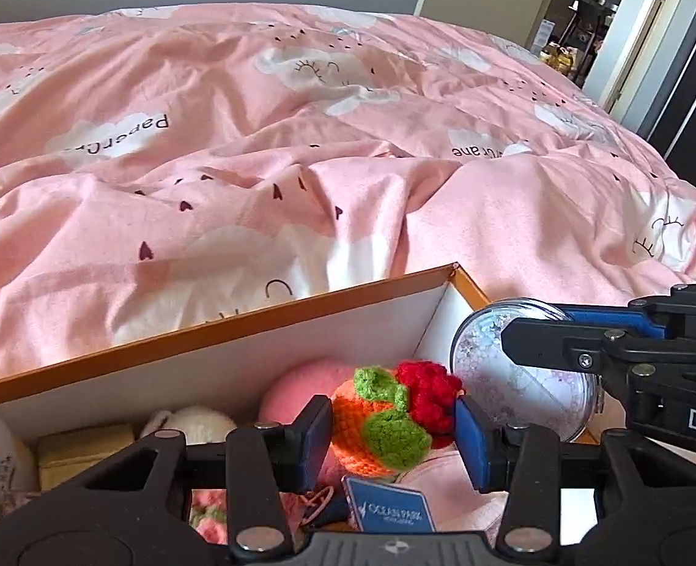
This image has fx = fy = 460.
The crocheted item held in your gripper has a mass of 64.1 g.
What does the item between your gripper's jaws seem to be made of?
Crocheted yarn
Is it the orange-rimmed cardboard box at (284, 311) or the crocheted toy at (394, 421) that's closer to the camera? Answer in JSON.
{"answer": "crocheted toy"}
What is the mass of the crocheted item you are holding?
64.1 g
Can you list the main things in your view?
Bedding, an open box, small soft items, a tag, a round clear object
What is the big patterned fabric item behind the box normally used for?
It is normally used to cover a bed and keep a sleeper warm.
